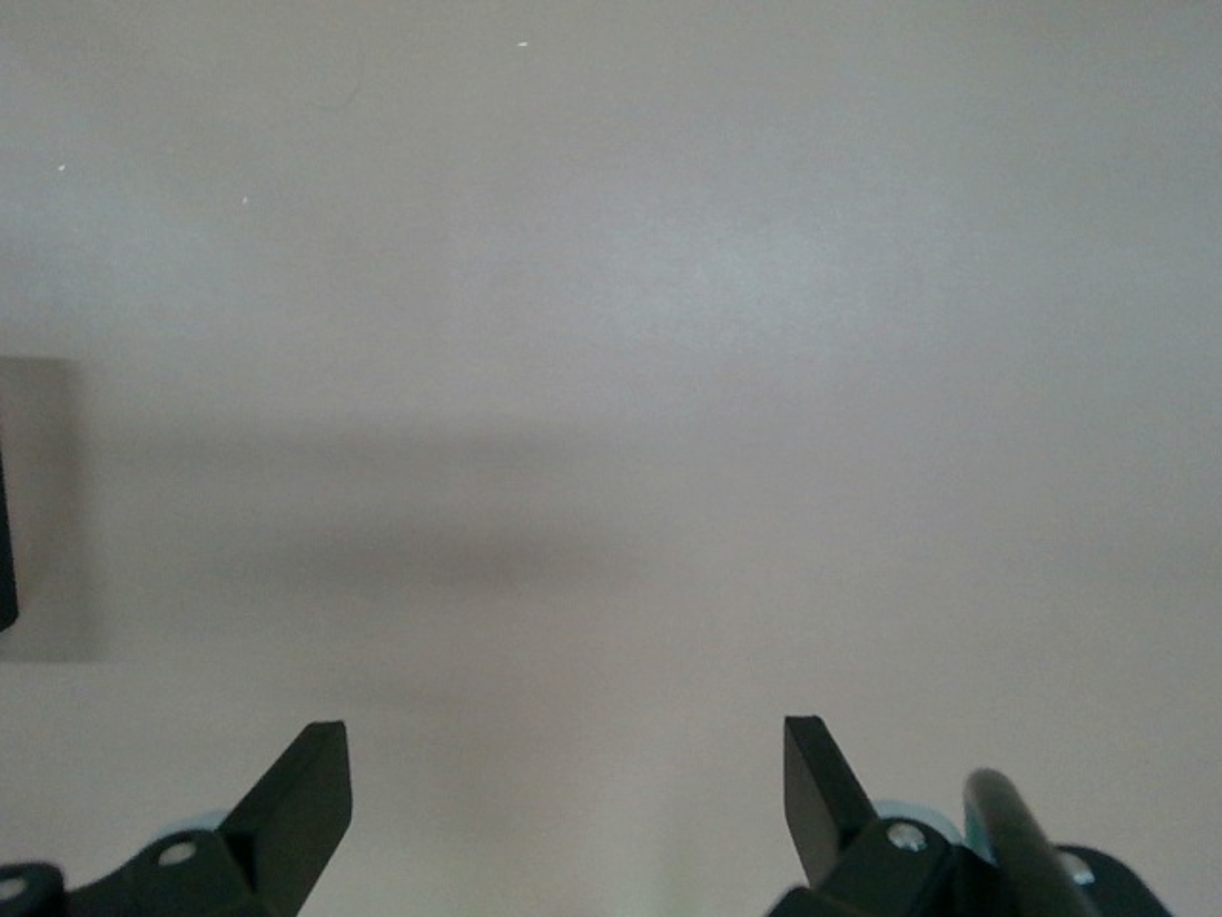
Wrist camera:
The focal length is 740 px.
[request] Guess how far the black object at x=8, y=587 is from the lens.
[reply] 59.1cm
